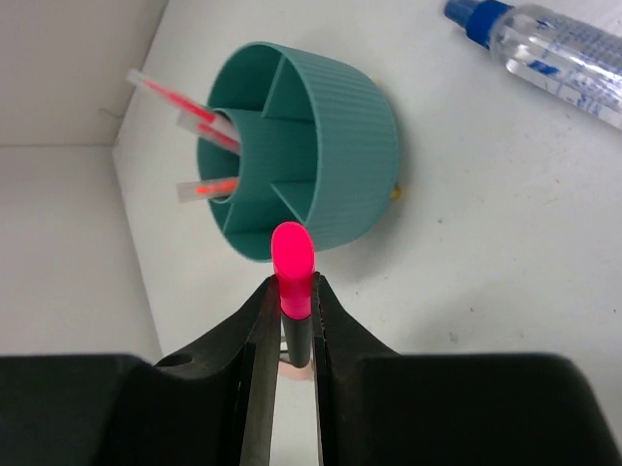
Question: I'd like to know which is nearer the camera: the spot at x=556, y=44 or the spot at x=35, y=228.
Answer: The spot at x=556, y=44

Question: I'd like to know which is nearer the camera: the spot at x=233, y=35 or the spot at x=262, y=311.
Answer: The spot at x=262, y=311

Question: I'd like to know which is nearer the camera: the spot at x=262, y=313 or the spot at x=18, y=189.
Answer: The spot at x=262, y=313

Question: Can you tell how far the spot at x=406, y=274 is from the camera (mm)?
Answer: 298 millimeters

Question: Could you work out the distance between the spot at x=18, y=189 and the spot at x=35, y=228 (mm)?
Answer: 86 millimeters

